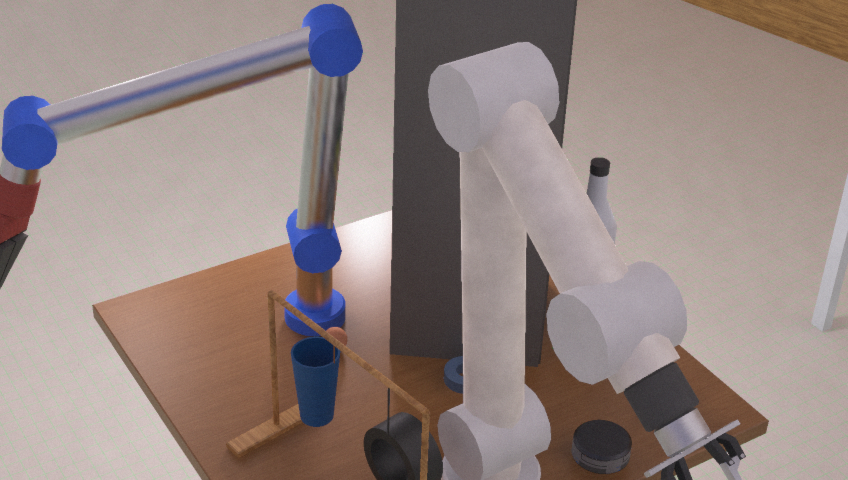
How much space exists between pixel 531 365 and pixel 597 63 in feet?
9.175

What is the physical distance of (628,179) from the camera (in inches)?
164.20

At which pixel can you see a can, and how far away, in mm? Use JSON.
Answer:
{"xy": [601, 446], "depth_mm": 1960}

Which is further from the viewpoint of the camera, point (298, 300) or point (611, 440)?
point (298, 300)

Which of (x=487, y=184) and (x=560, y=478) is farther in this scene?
(x=560, y=478)

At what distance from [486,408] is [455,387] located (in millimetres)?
286

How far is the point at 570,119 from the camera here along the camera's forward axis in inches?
175.68

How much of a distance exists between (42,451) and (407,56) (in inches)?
66.90

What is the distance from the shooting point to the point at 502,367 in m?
1.777

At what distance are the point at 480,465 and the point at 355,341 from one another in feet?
1.445

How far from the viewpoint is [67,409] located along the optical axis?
10.675 ft

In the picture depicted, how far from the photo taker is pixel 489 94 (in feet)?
5.127

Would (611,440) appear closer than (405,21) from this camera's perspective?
No

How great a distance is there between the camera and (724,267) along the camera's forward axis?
380.7 cm

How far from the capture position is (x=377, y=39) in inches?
192.69

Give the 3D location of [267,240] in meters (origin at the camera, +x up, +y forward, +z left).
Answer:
(-0.001, 3.850, 0.442)

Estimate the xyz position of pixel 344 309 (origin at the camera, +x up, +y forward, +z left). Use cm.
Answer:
(-11.3, 221.3, 12.9)

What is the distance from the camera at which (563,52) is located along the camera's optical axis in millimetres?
1838
